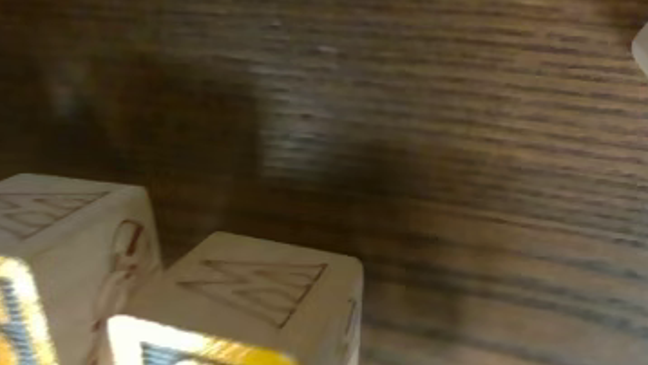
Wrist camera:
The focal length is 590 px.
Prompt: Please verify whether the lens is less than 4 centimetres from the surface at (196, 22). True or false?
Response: false

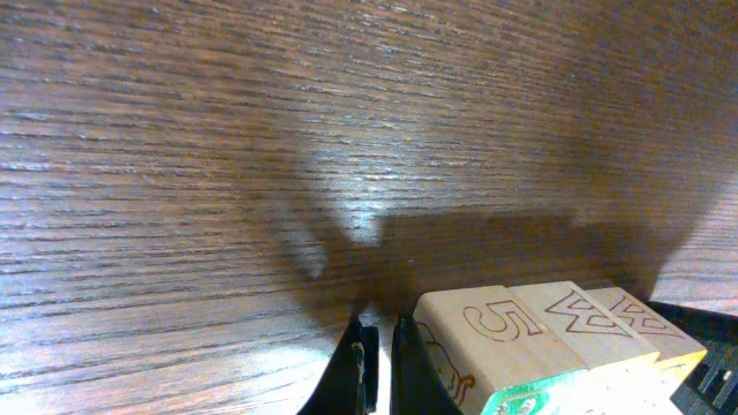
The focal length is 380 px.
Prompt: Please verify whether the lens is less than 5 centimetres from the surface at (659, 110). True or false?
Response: false

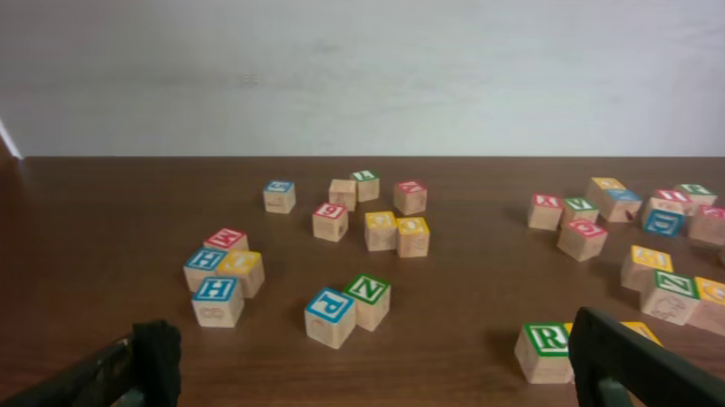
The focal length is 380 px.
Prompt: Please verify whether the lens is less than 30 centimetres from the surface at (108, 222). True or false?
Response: false

